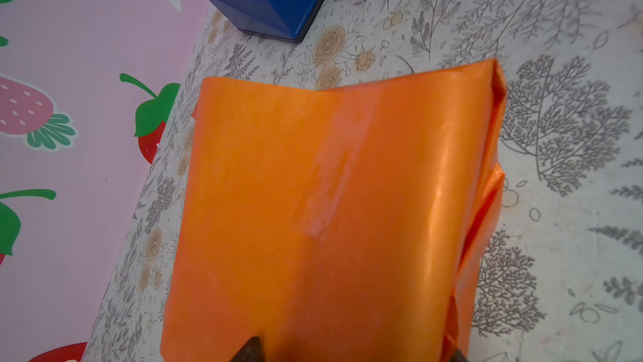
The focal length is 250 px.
the glossy bright orange paper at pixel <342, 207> relative offset (hand frame): 0.00 metres to the left, then 0.05 metres up, then 0.02 metres forward
the blue plastic tape dispenser vertical displacement from TCP boresight, wrist camera: 0.14 metres up
the blue plastic tape dispenser offset left or right of the gripper: 0.07 metres to the left
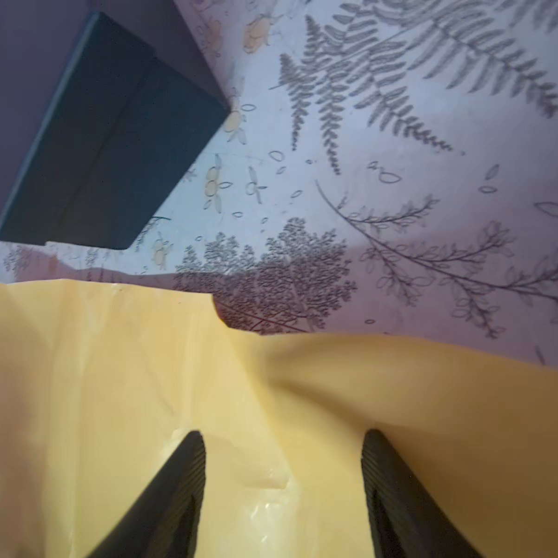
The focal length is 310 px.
the paper at pixel <111, 355> offset left or right of the gripper: 0.13 metres to the left
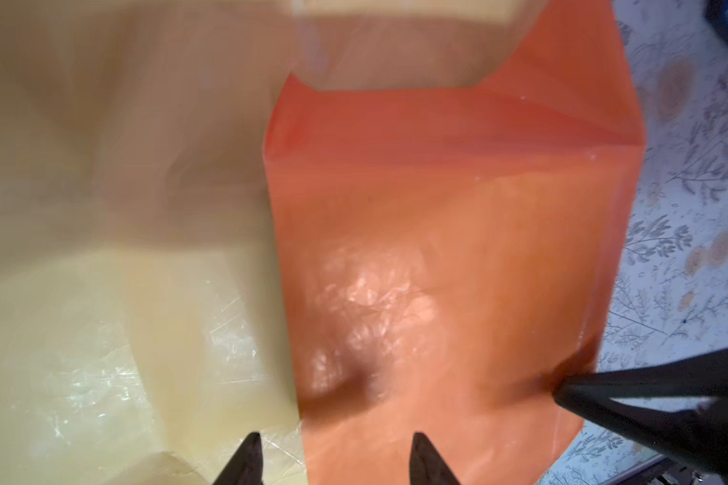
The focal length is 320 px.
the orange sheet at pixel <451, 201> offset left or right of the gripper: 0.04 metres to the right
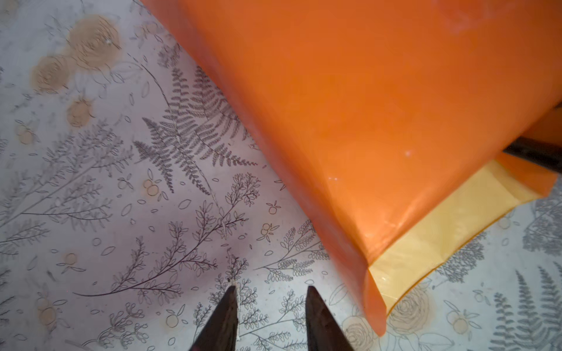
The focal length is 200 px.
the glossy orange wrapping paper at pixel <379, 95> offset left or right of the gripper: 0.04 metres to the right
